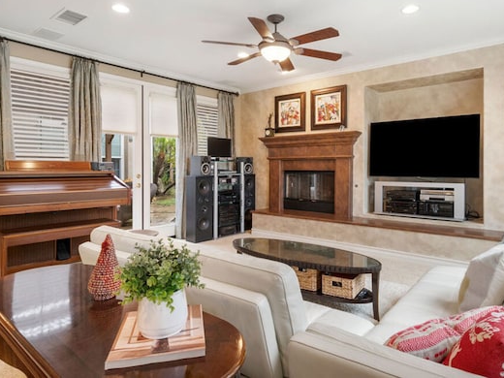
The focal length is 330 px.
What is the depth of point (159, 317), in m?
0.962
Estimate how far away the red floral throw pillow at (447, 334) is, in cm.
107.7
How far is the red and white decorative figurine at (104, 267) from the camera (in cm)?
134.1
